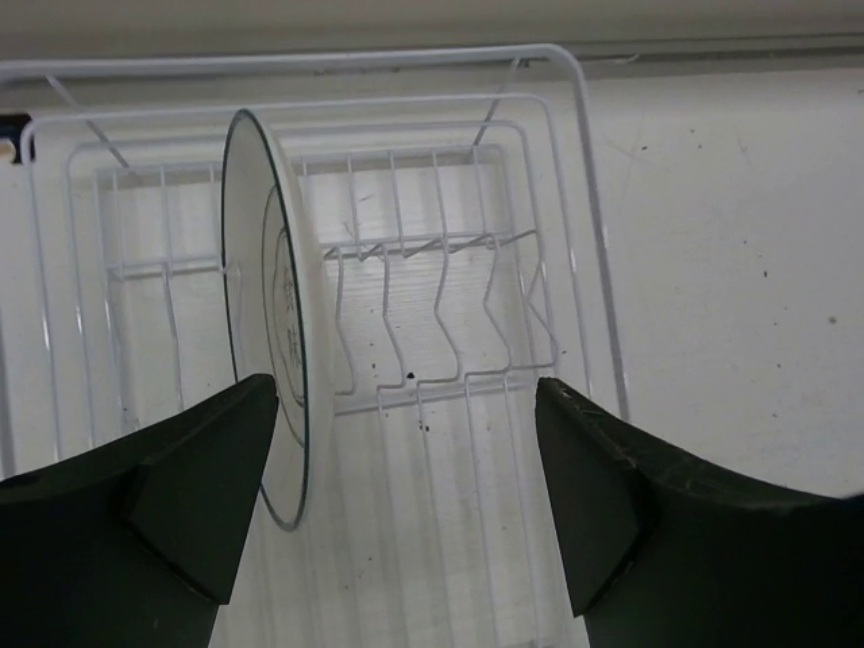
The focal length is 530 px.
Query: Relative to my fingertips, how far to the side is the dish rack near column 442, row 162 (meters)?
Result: 0.019 meters to the right.
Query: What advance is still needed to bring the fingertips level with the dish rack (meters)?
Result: Approximately 0.268 meters.
